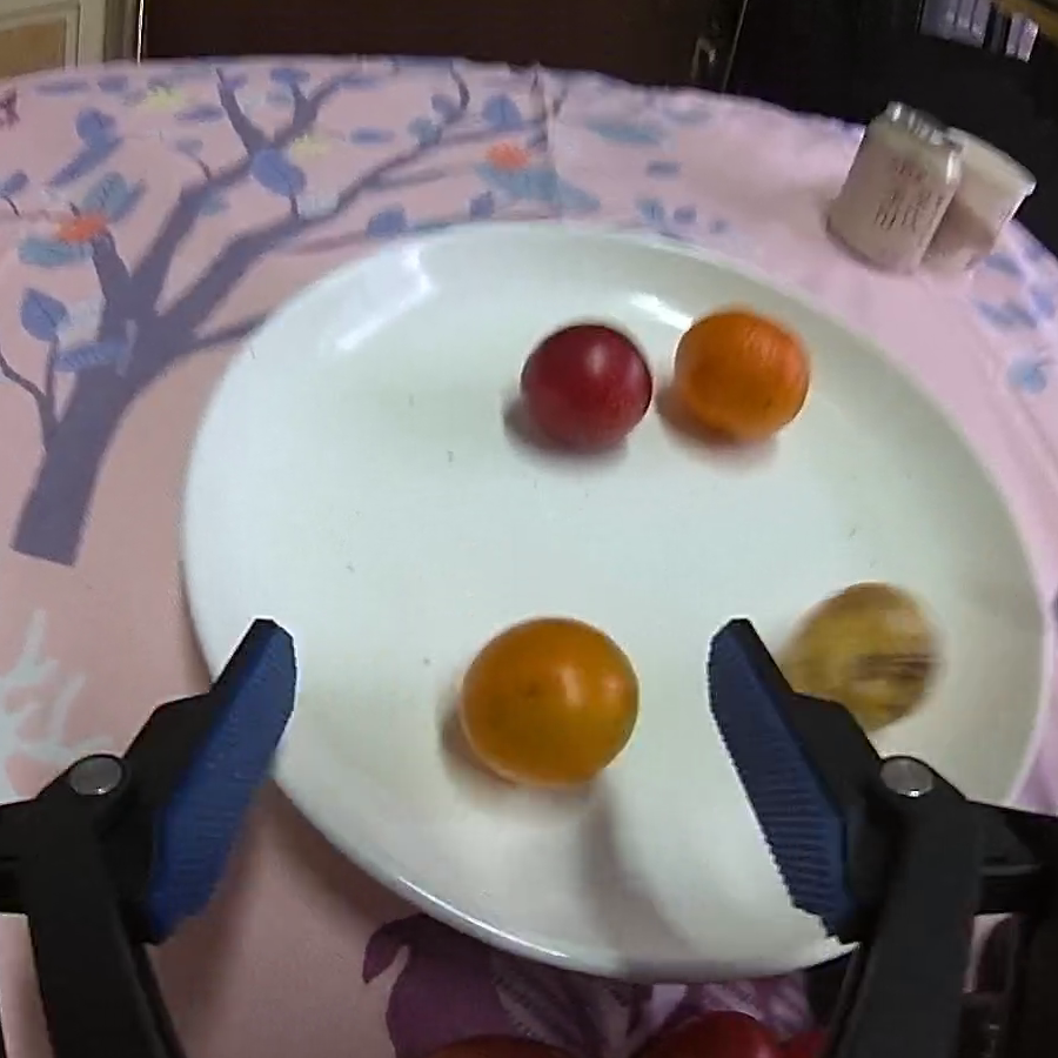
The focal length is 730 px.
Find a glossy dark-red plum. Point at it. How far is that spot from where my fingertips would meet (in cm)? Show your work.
Where the fingertips would meet: pixel (497, 640), depth ≈ 13.1 cm
Glossy dark-red plum: pixel (584, 387), depth ≈ 21.1 cm
Ahead = object depth - fingertip depth = 21.1 - 13.1 = 8.0 cm
Right of the fingertips ≈ 2.5 cm
Down from the fingertips ≈ -5.4 cm
Straight-line distance = sqrt(ahead^2 + right^2 + down^2) = sqrt(8.0^2 + 2.5^2 + (-5.4)^2) = 10.0 cm
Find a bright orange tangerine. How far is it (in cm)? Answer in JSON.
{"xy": [743, 372], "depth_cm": 21.9}
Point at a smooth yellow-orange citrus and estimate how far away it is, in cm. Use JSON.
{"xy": [549, 701], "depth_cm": 13.4}
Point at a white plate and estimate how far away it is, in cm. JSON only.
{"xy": [323, 501], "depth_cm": 19.7}
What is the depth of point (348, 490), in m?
0.204
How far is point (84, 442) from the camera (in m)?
0.207
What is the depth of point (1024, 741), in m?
0.143
